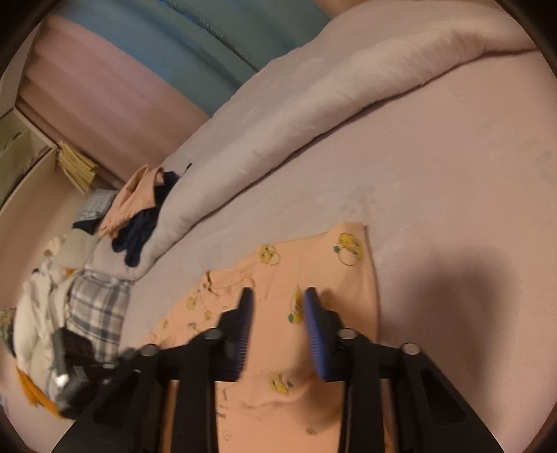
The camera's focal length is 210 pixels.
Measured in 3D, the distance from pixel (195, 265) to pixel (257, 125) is 22.2 centimeters.
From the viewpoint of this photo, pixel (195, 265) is 30.6 centimeters away.
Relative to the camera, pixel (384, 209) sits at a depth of 14.4 centimeters.
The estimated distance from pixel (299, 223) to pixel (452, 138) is 16.5 centimeters.
